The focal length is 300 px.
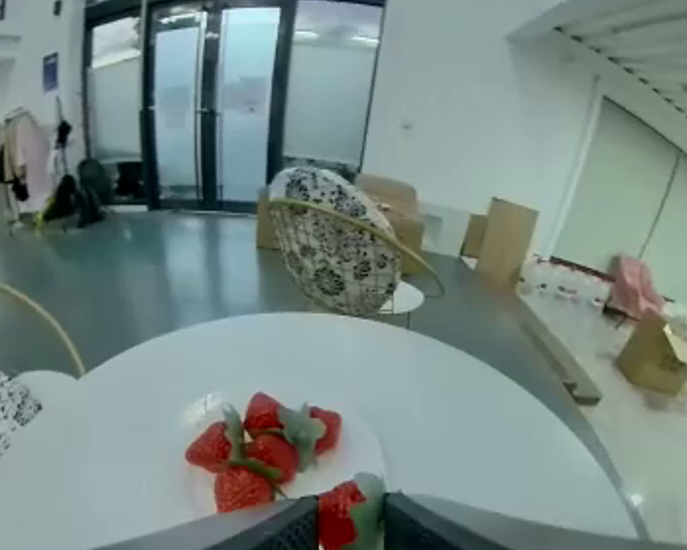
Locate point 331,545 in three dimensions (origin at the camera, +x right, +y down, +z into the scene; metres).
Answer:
(-0.005, 0.105, 0.086)

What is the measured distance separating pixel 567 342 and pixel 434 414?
3.050m

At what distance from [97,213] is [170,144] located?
1.193m

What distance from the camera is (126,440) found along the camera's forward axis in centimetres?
16.5

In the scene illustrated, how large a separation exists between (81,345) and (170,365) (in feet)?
5.805

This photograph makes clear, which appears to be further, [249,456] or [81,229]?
[81,229]

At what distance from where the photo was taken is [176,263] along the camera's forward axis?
93.85 inches

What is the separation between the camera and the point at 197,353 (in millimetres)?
267

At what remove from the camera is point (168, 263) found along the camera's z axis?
237.4 centimetres

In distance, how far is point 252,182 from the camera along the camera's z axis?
3.554 metres

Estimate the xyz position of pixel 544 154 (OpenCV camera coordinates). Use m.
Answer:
(2.153, -1.422, 2.954)

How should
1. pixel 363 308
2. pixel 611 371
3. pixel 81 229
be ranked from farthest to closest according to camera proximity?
1. pixel 81 229
2. pixel 611 371
3. pixel 363 308

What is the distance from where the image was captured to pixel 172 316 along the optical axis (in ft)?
5.710

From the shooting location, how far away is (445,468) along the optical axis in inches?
7.23

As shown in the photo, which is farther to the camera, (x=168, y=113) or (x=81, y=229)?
(x=168, y=113)

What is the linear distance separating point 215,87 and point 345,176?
5.867 feet

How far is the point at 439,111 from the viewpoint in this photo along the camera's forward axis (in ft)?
9.469

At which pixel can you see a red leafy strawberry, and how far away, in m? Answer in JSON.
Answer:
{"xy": [335, 529], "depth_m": 0.087}
